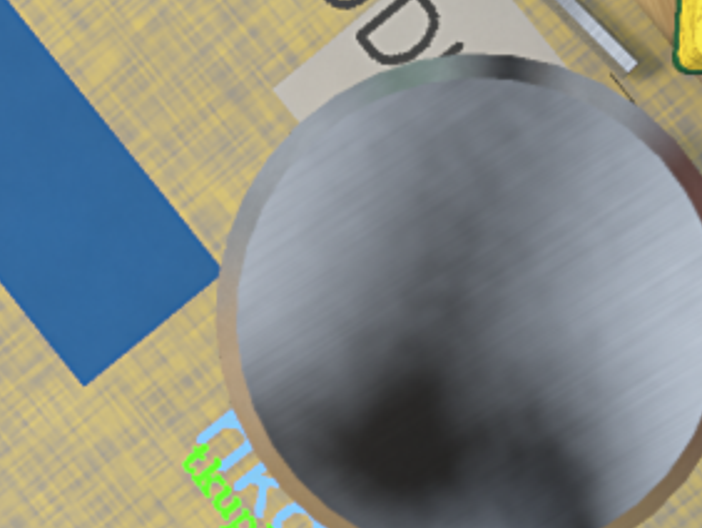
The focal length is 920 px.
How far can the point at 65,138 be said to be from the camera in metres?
0.245

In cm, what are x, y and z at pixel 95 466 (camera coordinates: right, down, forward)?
(-6.7, 5.3, 24.8)

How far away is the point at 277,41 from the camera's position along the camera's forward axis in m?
0.238

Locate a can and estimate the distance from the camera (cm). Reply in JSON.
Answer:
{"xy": [479, 315], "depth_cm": 12.5}

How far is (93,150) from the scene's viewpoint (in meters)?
0.245

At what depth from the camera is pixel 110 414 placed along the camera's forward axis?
0.811 feet

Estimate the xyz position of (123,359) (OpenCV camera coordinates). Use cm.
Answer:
(-5.9, 2.5, 24.6)

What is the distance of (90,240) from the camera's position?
0.246 meters

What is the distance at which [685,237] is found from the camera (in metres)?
0.121

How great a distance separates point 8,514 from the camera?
0.252 metres

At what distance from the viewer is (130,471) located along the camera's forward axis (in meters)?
0.247
